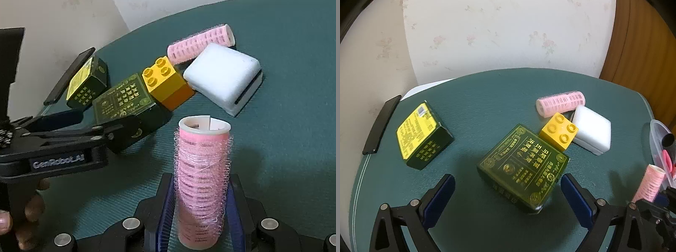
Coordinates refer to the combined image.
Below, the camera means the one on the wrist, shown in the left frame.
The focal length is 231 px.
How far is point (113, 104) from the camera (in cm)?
21.1
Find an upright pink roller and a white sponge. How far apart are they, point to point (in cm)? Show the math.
Upright pink roller: at (203, 184), depth ≈ 9.7 cm
White sponge: at (222, 78), depth ≈ 17.9 cm
Difference across the image ≈ 6.2 cm
Depth difference = 17.9 - 9.7 = 8.2 cm
Straight-line distance = √(difference across the image² + depth difference²) = √(6.2² + 8.2²) = 10.3 cm
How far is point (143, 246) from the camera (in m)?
0.068
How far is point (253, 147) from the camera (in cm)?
16.5
